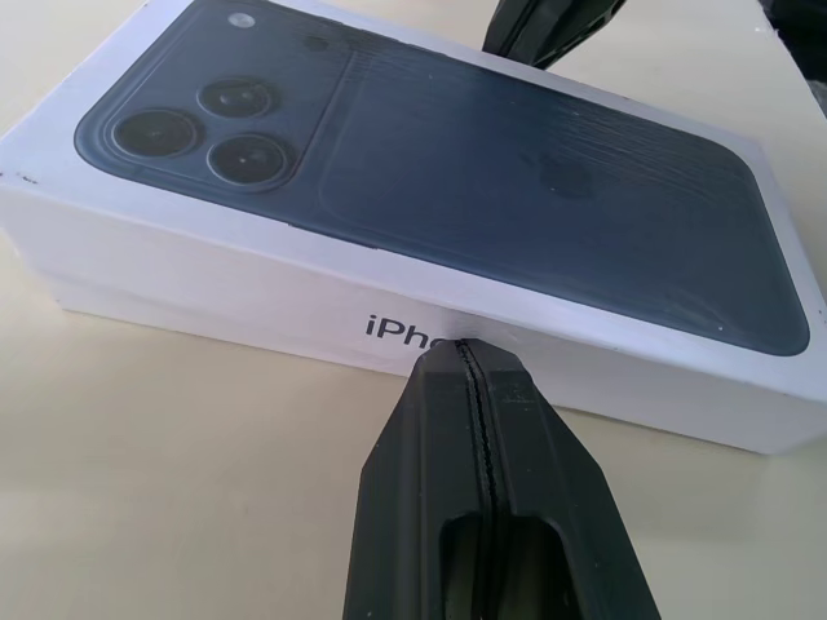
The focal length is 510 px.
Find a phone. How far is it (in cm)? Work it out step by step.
Position in the image: (272, 110)
Edges: (129, 71), (782, 256)
Apparent size = √((782 − 129)² + (256 − 71)²) = 679 px
Real size ≈ 15.5 cm
Depth = focal length × real size ÷ apparent size = 510 × 15.5 ÷ 679 = 11.6 cm
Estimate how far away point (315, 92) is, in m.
0.116
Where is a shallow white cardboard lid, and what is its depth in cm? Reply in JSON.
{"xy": [41, 162], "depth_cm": 8.9}
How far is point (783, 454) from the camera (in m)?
0.131
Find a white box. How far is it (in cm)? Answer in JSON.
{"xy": [142, 252], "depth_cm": 9.4}
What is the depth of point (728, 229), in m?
0.123
